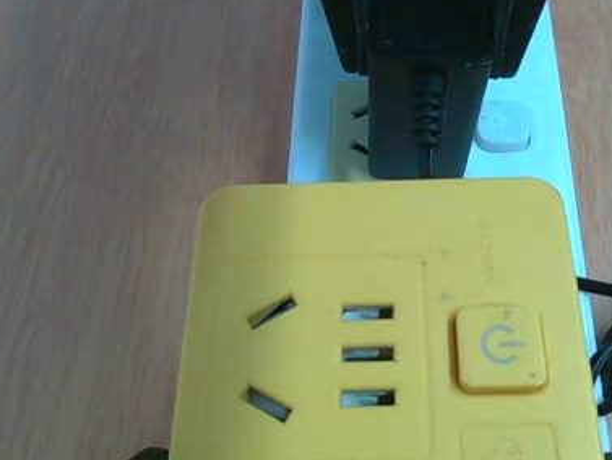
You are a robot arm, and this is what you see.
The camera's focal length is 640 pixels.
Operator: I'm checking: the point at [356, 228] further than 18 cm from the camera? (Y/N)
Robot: N
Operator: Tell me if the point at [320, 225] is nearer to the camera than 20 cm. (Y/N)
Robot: Y
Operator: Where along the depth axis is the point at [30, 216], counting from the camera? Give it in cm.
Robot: 22.1
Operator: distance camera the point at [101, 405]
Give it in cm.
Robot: 18.7
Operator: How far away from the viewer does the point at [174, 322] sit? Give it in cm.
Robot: 19.5
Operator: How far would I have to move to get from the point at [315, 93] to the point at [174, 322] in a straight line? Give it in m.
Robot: 0.080
